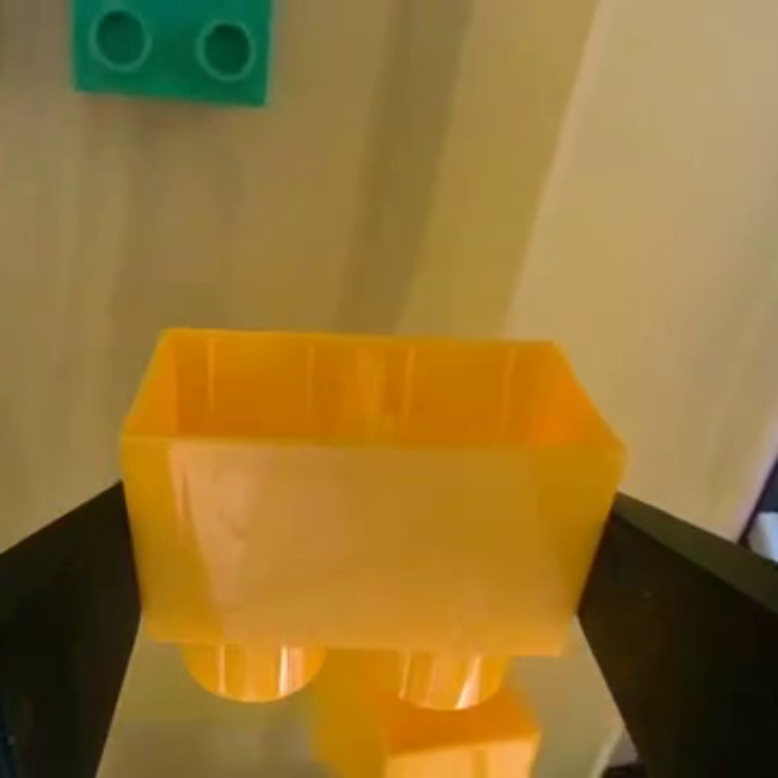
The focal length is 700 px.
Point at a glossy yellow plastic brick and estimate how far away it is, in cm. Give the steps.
Position in the image: (372, 476)
Edges: (128, 499), (604, 514)
Size in pixels = sqrt((604 - 128)^2 + (514 - 499)^2) = 476 px
True size: about 6.1 cm
Distance from the camera = focal length * true size / size in pixels = 700 * 6.1 / 476 = 9.0 cm
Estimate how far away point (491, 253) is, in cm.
15.7
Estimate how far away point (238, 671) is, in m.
0.10
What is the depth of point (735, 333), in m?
0.18
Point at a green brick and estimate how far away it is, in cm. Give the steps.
Position in the image: (180, 50)
Edges: (74, 52), (269, 52)
Size in pixels = 269 - 74 = 195 px
True size: about 2.9 cm
Distance from the camera = focal length * true size / size in pixels = 700 * 2.9 / 195 = 10.4 cm
